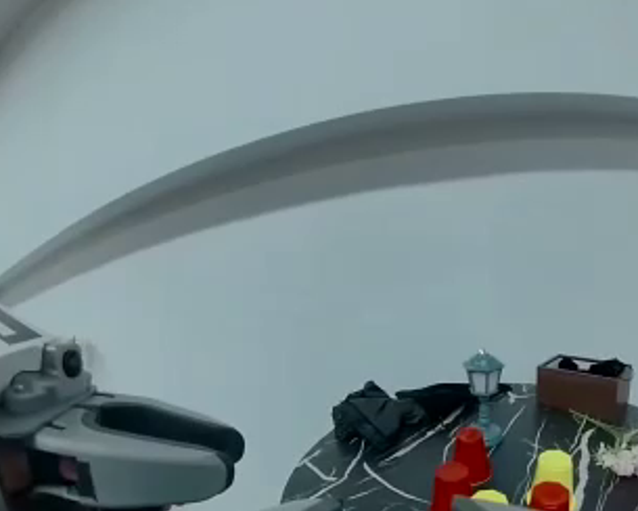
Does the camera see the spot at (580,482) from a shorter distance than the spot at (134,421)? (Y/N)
N.
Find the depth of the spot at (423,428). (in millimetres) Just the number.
600
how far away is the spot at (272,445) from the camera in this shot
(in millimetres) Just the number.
1037
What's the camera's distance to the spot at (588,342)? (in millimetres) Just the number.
686
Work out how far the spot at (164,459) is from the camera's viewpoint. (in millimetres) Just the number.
123
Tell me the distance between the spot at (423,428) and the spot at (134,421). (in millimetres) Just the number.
613
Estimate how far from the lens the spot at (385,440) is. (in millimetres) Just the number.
546
